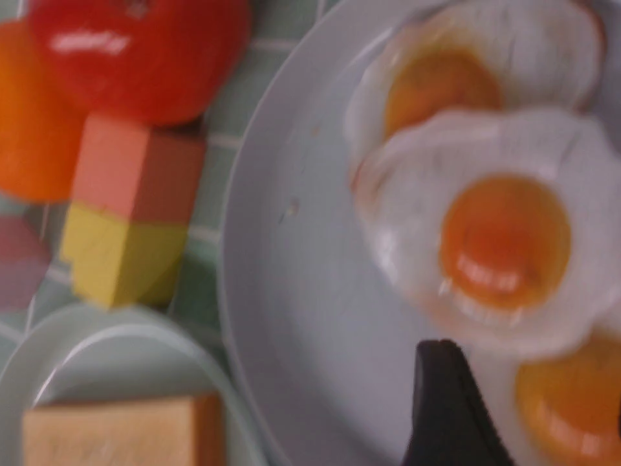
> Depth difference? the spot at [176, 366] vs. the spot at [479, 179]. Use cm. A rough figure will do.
Roughly 8 centimeters
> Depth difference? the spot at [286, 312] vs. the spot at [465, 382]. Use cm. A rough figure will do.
Roughly 14 centimeters
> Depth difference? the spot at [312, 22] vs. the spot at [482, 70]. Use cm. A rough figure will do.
Roughly 5 centimeters
